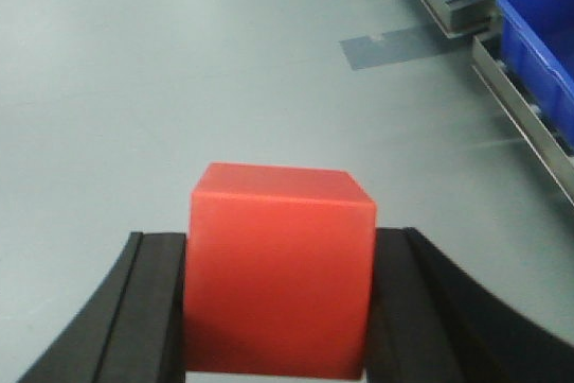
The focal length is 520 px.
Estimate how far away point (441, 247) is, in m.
1.125
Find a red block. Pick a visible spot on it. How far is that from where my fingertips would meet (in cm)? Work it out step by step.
Where the fingertips would meet: at (272, 256), depth ≈ 12.0 cm
Red block: at (283, 237), depth ≈ 9.1 cm
Ahead = object depth − fingertip depth = 9.1 − 12.0 = -2.9 cm
Right of the fingertips ≈ 0.2 cm
Down from the fingertips ≈ -1.1 cm
Straight-line distance = √(ahead² + right² + down²) = √((-2.9)² + 0.2² + (-1.1)²) = 3.1 cm
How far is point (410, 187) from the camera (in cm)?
122.3
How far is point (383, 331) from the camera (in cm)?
8.1
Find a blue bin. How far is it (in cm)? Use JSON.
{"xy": [543, 31], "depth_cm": 122.6}
